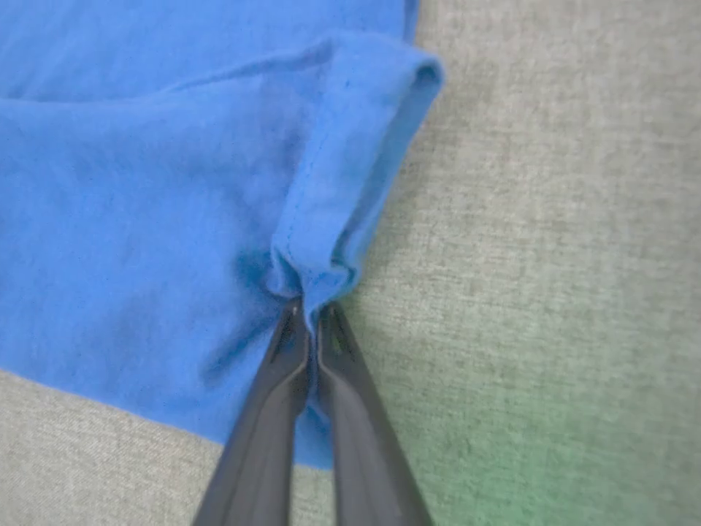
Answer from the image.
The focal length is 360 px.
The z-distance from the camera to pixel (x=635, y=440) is 8.3 centimeters.
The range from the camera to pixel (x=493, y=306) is 8.9 centimeters.
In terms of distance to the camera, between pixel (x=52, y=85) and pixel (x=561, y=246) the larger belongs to pixel (x=52, y=85).
